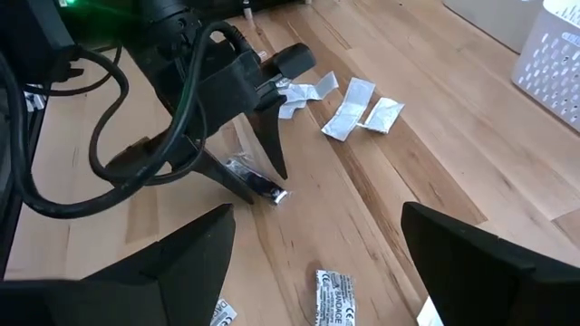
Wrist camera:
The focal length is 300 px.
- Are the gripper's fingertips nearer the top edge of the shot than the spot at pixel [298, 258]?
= yes
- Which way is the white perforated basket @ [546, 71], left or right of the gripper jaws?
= right
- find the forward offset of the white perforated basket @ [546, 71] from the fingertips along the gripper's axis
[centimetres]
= 21.2
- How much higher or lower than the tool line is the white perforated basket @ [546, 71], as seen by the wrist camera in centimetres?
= 3.9 up
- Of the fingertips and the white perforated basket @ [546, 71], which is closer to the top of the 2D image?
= the white perforated basket @ [546, 71]
